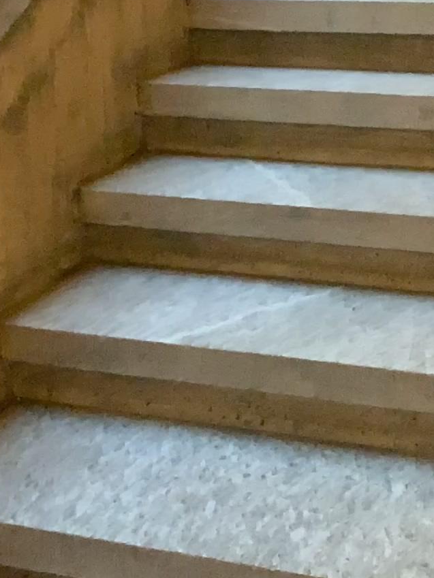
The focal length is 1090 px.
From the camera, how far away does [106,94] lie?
2126mm

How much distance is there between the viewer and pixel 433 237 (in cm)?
184

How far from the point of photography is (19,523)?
1.47 metres

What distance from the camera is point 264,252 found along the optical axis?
1949mm

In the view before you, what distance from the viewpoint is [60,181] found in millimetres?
1963

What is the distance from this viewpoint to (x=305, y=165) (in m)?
2.12

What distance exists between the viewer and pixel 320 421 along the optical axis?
165 centimetres

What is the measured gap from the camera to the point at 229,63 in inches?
95.9

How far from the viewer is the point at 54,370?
1774 millimetres
